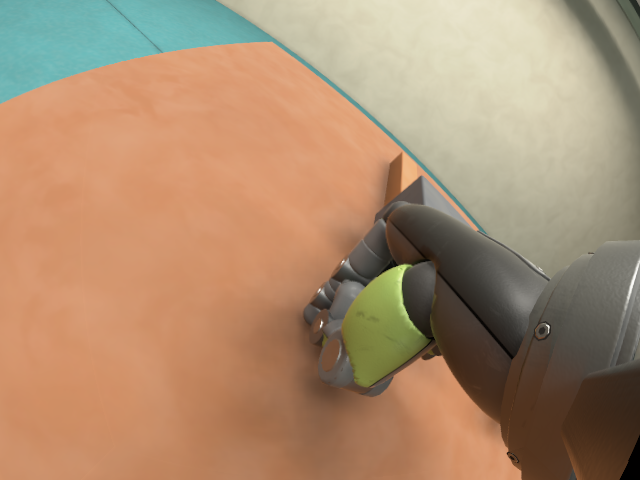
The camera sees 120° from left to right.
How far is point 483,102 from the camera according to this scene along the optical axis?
3.470m

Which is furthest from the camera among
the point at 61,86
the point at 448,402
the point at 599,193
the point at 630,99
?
the point at 599,193

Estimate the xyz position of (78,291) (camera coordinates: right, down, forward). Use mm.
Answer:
(-103, 22, 101)

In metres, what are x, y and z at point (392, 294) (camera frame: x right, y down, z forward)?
(0.022, 0.016, 0.088)

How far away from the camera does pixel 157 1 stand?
229.5cm

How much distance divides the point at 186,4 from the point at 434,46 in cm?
318.2

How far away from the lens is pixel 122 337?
0.343 feet

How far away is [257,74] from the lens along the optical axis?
33.3 centimetres

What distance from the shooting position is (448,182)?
4.311 meters

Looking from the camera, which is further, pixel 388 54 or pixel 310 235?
pixel 388 54

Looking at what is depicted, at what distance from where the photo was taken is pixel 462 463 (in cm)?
17.7

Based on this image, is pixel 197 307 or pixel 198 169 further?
pixel 198 169

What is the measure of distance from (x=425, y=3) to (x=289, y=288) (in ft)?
14.152

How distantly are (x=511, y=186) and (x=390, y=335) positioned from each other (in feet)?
16.368

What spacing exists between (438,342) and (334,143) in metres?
0.305

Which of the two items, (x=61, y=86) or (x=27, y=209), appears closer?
(x=27, y=209)

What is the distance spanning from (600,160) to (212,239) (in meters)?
5.576

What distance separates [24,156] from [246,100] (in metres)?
0.215

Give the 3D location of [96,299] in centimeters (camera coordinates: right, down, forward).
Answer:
(-9.6, 2.6, 10.5)

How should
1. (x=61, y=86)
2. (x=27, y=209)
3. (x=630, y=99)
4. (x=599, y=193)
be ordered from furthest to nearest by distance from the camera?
(x=599, y=193)
(x=630, y=99)
(x=61, y=86)
(x=27, y=209)

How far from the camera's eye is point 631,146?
9.434 feet

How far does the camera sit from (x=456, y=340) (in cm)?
6.6

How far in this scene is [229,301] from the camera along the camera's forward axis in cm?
14.9
